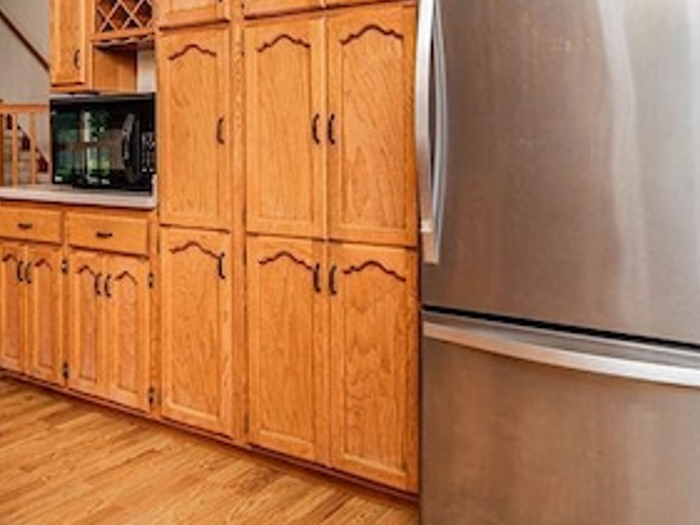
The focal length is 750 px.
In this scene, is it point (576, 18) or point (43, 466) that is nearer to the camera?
point (576, 18)

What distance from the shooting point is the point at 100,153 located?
3168 mm

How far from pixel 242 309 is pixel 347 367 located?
46 cm

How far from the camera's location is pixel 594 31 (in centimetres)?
178

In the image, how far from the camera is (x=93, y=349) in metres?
3.14

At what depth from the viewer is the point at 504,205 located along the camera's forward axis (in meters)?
1.93

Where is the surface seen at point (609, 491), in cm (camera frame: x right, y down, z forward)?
(57, 51, 192)

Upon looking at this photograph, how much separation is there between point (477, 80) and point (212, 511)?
1542mm

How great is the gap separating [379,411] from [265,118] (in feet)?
3.41

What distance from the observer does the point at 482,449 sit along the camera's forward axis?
2072mm

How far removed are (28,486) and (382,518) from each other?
3.83ft

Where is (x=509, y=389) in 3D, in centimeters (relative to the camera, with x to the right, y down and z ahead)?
(38, 30, 201)

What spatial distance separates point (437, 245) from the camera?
6.67 feet

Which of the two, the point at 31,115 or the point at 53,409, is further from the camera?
the point at 31,115

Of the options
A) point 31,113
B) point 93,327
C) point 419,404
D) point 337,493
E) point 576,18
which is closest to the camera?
point 576,18

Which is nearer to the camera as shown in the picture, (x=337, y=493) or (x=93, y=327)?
(x=337, y=493)

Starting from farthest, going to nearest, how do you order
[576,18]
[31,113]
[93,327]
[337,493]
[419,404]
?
[31,113] > [93,327] > [337,493] > [419,404] > [576,18]

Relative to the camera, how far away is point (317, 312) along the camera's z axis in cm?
256

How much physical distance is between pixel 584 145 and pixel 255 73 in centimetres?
121

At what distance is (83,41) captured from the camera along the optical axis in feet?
10.7

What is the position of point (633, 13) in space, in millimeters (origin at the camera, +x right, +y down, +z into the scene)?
(626, -565, 1746)

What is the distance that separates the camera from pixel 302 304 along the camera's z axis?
2588 mm

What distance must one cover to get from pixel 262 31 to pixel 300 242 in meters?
0.75
